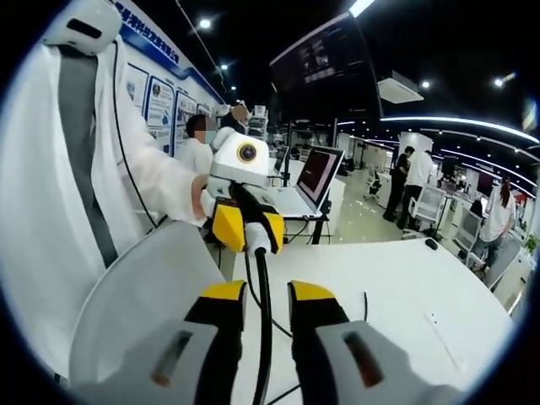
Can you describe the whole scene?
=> A gripper with yellow-tipped black jaws points over a white table, where a cable runs to a white and yellow device with a round lens. An open laptop sits behind the device, and a large dark screen hangs above. Further back, several people stand in a large room with a dark ceiling, desks and chairs, and posters line the wall on the left.
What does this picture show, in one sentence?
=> It shows a fisheye view from a gripper over a white table in an office-like room, with a person holding a white and yellow device nearby and other people in the background.
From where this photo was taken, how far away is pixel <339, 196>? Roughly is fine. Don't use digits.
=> seven feet
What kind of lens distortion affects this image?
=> Strong fisheye distortion
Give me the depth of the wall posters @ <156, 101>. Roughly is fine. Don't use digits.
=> five feet
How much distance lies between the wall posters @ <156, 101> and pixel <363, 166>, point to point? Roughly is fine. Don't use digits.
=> eighteen feet
